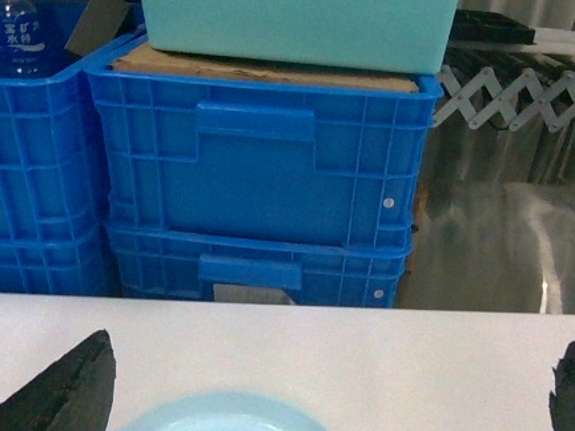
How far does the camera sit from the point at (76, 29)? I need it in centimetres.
approx. 61.1 cm
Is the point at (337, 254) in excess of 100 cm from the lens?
nope
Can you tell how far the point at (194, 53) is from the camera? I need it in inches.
approx. 22.0 in
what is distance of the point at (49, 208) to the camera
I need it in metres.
approx. 0.492 m
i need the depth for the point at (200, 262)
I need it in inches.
approx. 21.0 in
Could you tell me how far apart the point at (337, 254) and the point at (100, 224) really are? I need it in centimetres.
approx. 24.3 cm
